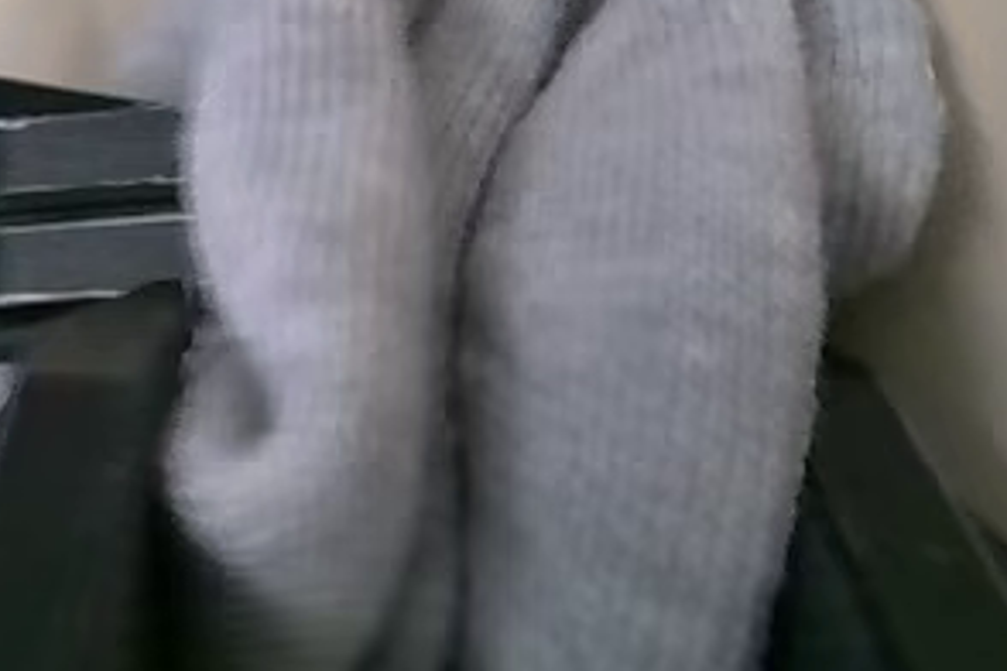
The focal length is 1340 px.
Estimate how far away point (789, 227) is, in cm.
7.4
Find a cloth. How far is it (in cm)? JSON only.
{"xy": [536, 49], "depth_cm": 8.8}
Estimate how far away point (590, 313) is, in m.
0.073
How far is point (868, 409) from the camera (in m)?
0.077
